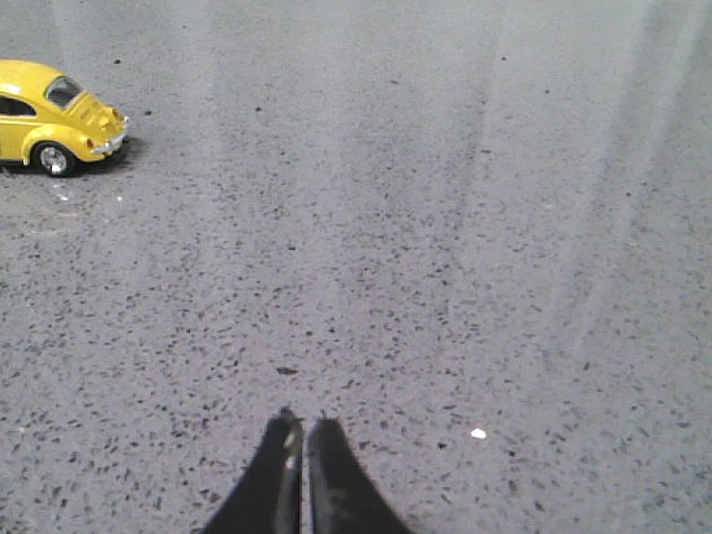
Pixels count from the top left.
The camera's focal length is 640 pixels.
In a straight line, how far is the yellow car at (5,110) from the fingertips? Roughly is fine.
24 cm.
